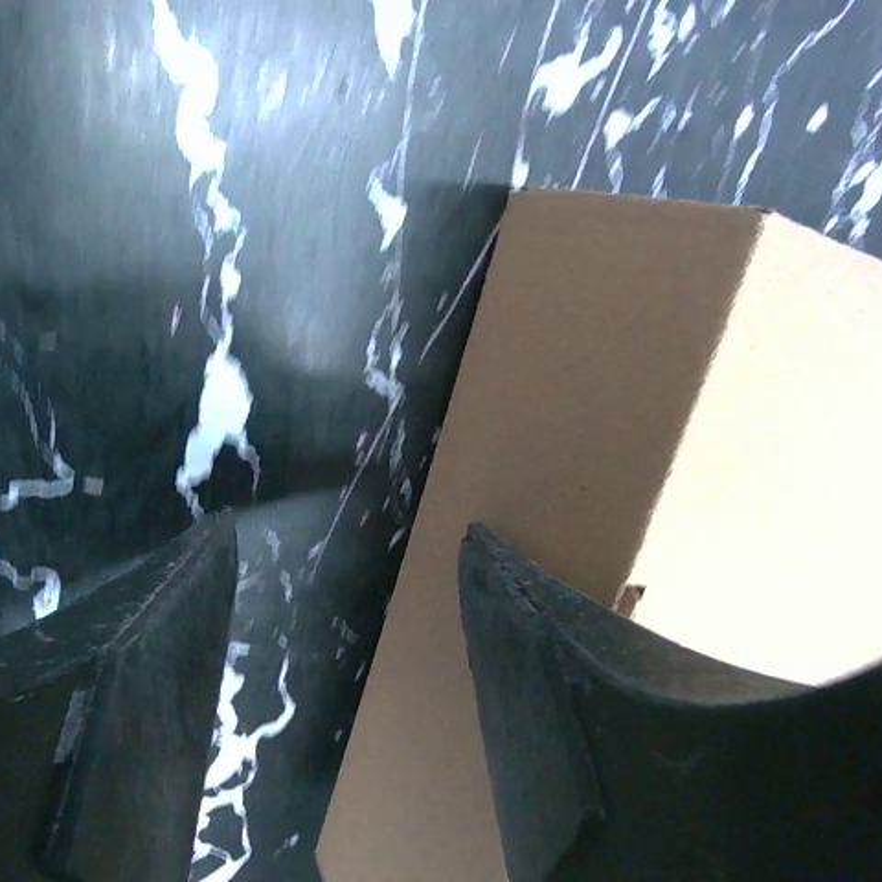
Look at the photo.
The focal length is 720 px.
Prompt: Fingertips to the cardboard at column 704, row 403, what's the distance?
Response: 2.9 inches.

